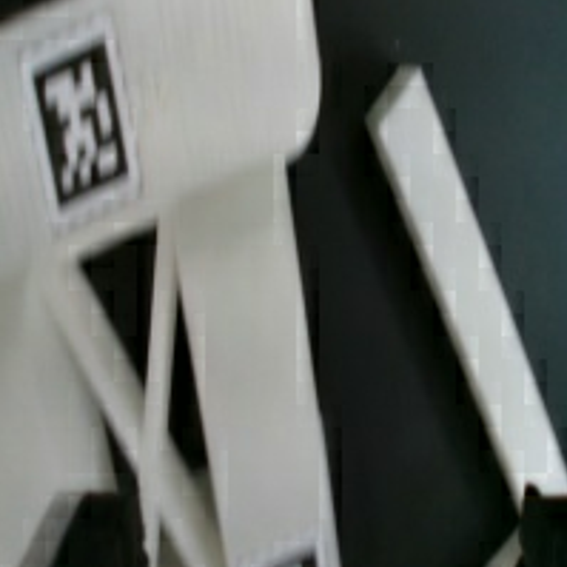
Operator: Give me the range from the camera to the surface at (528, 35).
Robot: Approx. 20.5 centimeters
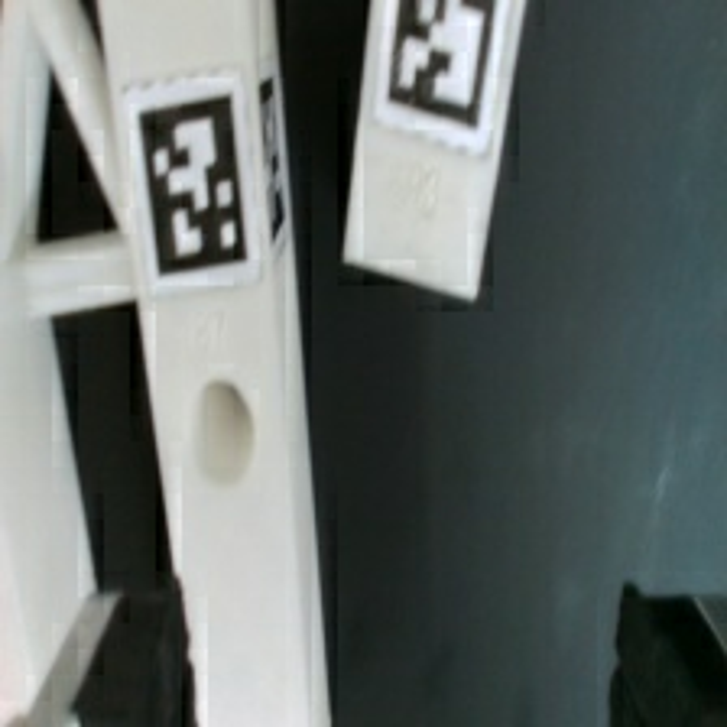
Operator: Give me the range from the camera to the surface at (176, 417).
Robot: Approx. 12.0 centimeters
